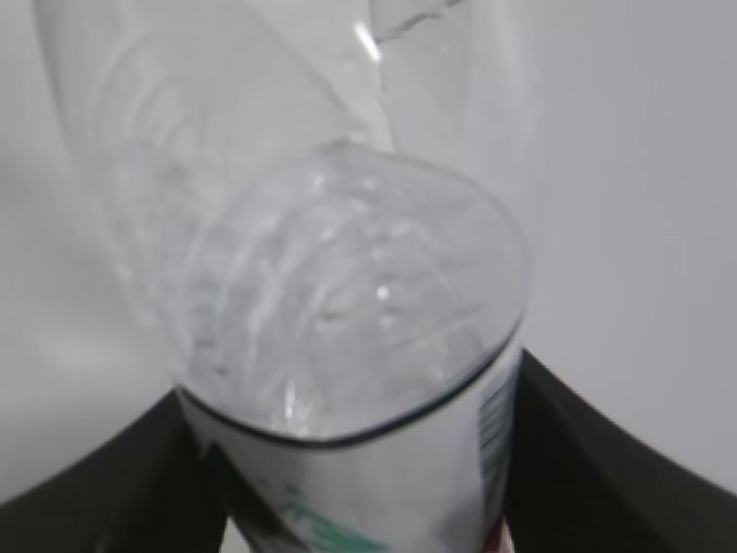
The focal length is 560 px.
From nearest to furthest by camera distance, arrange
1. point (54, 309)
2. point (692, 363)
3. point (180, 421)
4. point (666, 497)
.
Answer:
point (666, 497) < point (180, 421) < point (54, 309) < point (692, 363)

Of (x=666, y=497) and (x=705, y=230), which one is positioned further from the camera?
(x=705, y=230)

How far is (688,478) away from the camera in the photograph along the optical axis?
71mm

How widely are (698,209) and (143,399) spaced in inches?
12.86

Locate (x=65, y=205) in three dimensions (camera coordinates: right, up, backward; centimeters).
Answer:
(-10.9, 1.8, -20.2)

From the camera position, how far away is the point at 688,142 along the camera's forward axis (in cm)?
35.4

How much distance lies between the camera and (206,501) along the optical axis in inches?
3.54

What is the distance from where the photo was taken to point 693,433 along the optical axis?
0.337 meters

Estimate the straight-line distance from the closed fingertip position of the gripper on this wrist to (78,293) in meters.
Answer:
0.127

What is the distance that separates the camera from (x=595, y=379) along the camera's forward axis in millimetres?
359

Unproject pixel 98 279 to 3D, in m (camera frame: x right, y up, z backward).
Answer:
(-0.099, -0.009, -0.206)

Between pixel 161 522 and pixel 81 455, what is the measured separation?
0.133m

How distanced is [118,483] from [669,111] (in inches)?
15.09

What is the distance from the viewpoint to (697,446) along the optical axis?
335 mm

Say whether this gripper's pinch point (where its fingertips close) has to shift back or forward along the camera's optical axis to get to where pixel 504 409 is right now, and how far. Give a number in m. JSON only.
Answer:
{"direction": "back", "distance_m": 0.020}

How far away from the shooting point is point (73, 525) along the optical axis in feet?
0.202

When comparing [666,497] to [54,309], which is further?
[54,309]

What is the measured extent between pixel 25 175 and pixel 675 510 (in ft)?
0.674

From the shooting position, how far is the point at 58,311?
0.189 meters

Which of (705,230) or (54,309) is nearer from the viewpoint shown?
(54,309)

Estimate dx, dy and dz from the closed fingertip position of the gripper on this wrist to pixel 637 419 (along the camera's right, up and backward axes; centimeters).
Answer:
(16.4, -7.5, -22.7)

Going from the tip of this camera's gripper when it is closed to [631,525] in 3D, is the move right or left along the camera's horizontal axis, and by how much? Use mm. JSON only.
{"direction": "right", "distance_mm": 29}

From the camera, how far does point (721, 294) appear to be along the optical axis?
34.0cm

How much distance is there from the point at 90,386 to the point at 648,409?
0.310 metres

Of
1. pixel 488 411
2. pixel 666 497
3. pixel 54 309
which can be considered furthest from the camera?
pixel 54 309

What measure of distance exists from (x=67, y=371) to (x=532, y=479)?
0.157m

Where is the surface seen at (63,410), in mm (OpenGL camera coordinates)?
(-97, -49, -180)
